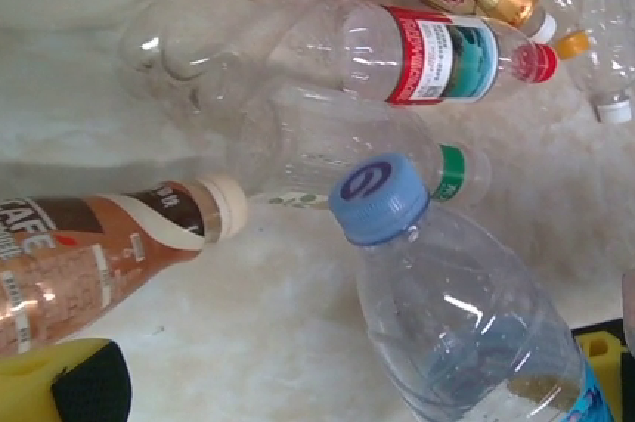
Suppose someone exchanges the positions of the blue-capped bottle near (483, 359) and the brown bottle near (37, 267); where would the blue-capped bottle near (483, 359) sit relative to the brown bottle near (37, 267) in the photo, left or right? left
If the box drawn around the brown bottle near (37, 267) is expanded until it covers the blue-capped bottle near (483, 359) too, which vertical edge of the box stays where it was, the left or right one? left
